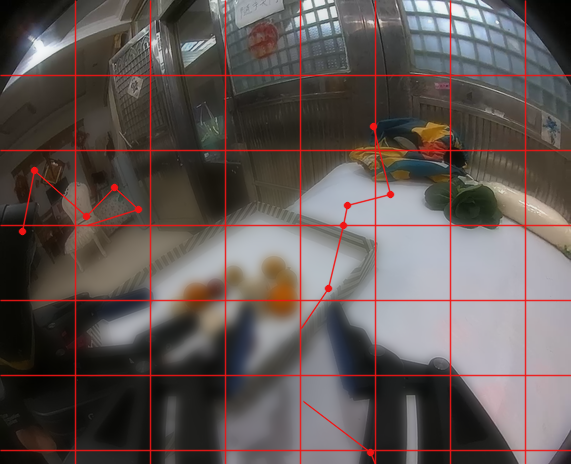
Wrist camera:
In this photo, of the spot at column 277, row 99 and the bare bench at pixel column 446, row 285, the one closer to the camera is the bare bench at pixel column 446, row 285.
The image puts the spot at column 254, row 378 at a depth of 5.7 in.
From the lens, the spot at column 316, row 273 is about 10.4 in away.
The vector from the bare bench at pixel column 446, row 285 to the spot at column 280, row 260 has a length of 8.2 in.
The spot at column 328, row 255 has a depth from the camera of 11.2 in.
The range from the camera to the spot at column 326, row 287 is 9.6 in.
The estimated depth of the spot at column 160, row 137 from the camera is 58.0 in.
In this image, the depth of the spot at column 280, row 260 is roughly 10.2 in.
